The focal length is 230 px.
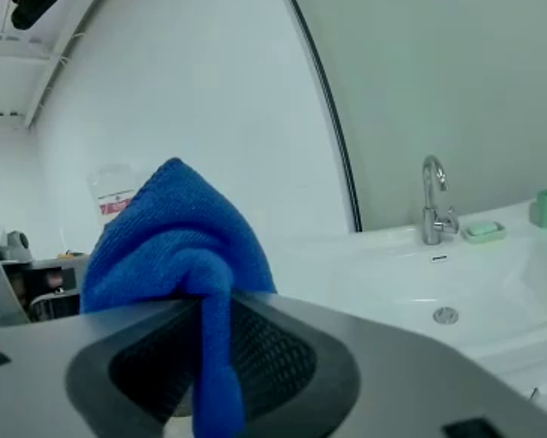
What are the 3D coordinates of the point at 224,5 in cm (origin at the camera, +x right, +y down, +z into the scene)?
(-16.6, -93.0, 71.1)

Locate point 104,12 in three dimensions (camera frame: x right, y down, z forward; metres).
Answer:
(-1.172, -1.495, 0.917)

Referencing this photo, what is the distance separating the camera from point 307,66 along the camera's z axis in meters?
0.709

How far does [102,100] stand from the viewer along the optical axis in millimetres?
1100

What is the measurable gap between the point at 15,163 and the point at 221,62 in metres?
2.890

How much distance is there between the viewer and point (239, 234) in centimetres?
10.9

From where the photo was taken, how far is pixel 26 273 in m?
0.123

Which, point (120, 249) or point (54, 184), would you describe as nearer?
point (120, 249)

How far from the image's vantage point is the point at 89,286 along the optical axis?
0.276ft

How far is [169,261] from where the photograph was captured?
0.312ft

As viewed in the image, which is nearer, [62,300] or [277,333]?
[277,333]

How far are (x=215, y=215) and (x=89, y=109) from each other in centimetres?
186.1

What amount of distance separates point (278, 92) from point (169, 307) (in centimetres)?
84.8

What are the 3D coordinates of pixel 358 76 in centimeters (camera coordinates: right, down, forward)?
(36.0, -53.7, 78.4)

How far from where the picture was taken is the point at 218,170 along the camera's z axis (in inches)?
36.69

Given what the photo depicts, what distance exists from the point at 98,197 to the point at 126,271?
3.777ft

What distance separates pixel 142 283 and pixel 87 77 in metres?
1.983

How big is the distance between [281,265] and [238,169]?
41.4 cm

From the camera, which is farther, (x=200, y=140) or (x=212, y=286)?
(x=200, y=140)

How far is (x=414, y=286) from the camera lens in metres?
0.603

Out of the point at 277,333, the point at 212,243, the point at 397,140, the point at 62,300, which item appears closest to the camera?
the point at 277,333

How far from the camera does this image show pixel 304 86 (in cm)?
73.4

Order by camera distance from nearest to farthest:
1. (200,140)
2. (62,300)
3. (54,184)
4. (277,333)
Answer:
(277,333)
(62,300)
(200,140)
(54,184)
